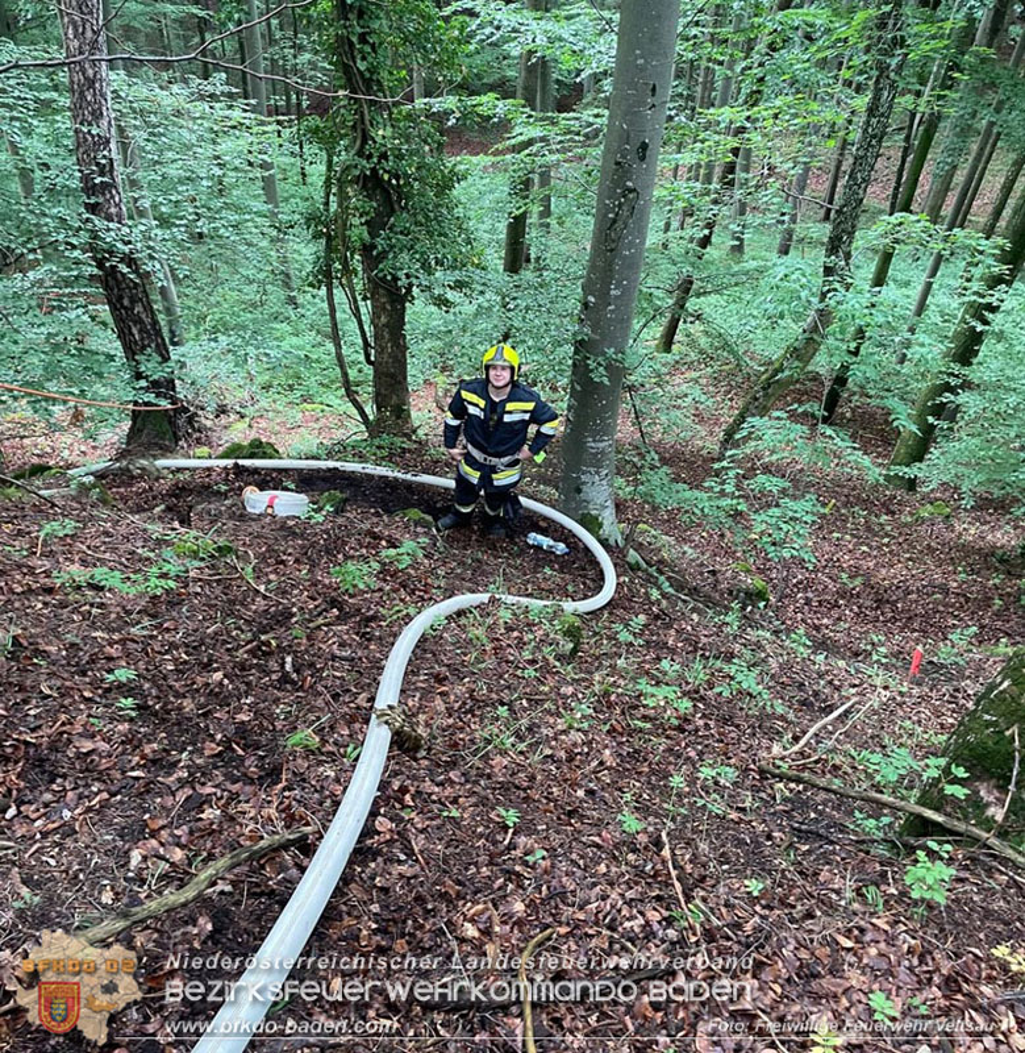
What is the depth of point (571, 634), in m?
4.195
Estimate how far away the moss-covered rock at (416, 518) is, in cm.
534.0
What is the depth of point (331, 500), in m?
5.242
